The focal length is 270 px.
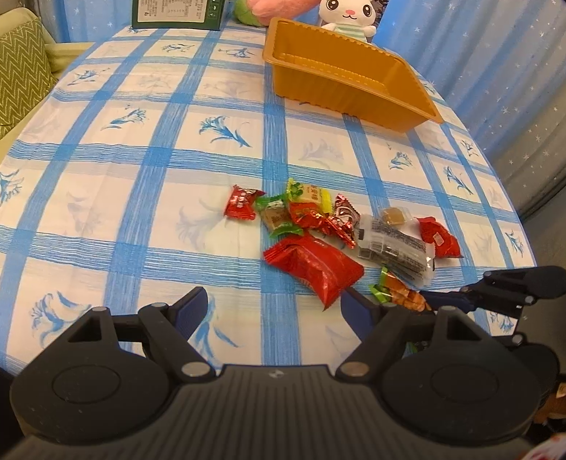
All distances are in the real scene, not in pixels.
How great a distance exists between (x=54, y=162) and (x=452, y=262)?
1.510 ft

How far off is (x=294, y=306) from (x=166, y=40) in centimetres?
50.9

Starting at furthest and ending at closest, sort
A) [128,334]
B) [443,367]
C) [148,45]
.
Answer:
[148,45] → [128,334] → [443,367]

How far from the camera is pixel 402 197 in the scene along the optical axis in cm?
30.4

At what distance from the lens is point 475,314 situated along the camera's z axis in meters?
0.241

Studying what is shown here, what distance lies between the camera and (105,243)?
18.8 centimetres

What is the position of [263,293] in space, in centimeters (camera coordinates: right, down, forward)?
(-1.5, 4.8, 20.3)

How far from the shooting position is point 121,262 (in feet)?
0.606

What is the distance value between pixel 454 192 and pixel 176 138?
1.257 feet

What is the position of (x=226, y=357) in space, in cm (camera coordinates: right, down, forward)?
(-3.9, 8.9, 17.1)

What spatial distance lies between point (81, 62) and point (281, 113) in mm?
377

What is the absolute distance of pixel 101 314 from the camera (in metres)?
0.080

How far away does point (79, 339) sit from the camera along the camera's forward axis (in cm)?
6.6

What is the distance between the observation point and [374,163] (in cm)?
32.4

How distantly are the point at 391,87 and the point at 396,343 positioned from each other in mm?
517

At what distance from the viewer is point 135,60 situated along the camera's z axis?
0.330m

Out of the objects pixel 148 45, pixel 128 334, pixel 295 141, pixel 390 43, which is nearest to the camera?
pixel 128 334

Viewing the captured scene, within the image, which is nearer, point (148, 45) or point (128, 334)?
point (128, 334)

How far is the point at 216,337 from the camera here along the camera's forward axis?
177 mm

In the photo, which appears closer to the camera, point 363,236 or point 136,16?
point 363,236

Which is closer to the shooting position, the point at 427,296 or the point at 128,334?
the point at 128,334

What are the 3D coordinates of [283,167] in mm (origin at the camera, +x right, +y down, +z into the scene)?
(0, -66, 279)
